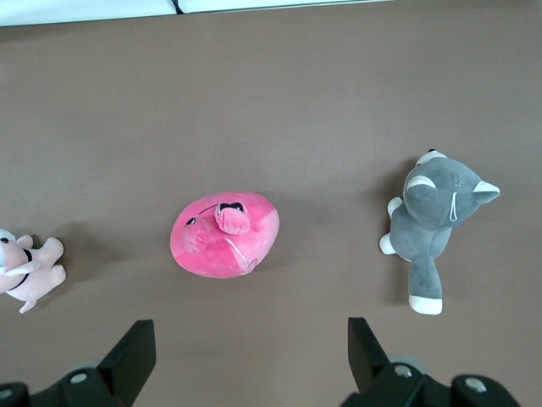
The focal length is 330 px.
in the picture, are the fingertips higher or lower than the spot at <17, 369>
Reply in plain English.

In the picture, the fingertips appear higher than the spot at <17, 369>.

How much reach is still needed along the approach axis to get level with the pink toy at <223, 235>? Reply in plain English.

The pink toy at <223, 235> lies ahead of the gripper tips, along the gripper axis, by 0.328 m.

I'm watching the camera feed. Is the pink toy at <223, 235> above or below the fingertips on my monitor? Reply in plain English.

In the picture, the pink toy at <223, 235> is above the fingertips.

